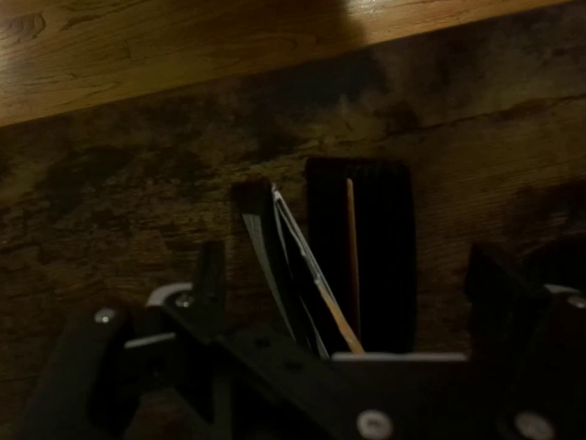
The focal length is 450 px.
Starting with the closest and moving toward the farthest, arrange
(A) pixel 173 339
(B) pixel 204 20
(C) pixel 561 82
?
(A) pixel 173 339, (C) pixel 561 82, (B) pixel 204 20

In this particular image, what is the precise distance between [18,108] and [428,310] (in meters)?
1.073

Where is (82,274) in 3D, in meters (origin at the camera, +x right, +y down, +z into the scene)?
(-0.131, 0.034, 0.271)

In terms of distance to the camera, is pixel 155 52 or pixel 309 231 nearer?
pixel 309 231

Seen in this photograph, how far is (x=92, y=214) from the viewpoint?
26.5cm

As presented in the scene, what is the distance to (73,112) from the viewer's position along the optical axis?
0.255 metres

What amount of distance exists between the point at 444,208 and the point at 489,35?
3.78 inches

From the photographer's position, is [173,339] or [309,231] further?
[309,231]

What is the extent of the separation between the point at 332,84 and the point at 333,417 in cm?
21.2

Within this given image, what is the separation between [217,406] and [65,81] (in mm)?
1090

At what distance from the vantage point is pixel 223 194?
26.3 centimetres

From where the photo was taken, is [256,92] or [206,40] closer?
[256,92]

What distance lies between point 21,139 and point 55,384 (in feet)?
0.736

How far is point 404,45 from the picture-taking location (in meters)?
0.250

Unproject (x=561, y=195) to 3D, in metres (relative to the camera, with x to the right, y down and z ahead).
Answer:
(0.152, -0.014, 0.264)

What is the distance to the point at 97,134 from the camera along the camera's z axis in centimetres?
25.7

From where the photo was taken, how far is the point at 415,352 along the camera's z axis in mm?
280

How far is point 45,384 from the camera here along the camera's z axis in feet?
0.271

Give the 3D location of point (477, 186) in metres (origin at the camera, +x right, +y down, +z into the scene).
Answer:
(0.105, -0.019, 0.263)

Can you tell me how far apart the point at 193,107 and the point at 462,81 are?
0.151 m

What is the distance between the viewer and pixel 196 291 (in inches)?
4.75

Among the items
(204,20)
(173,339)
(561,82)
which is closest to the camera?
(173,339)

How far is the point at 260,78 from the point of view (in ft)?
0.829
